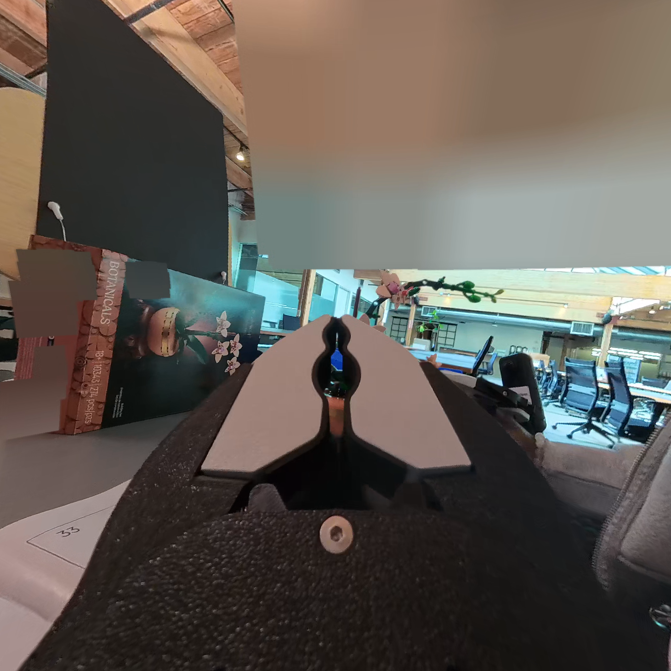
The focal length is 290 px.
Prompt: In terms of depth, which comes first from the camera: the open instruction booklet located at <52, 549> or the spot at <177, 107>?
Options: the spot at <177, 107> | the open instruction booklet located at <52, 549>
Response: the open instruction booklet located at <52, 549>

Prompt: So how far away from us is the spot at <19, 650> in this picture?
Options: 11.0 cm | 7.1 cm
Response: 11.0 cm

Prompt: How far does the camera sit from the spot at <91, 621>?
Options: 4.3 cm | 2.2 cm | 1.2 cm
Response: 4.3 cm

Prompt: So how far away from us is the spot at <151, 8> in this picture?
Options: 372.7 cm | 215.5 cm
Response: 215.5 cm

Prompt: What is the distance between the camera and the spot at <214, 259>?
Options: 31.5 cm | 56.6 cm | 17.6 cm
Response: 56.6 cm

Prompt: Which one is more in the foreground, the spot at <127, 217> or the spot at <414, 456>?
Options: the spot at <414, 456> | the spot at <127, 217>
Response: the spot at <414, 456>

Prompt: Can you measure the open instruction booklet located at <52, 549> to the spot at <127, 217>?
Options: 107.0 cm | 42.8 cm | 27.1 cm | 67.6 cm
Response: 42.8 cm

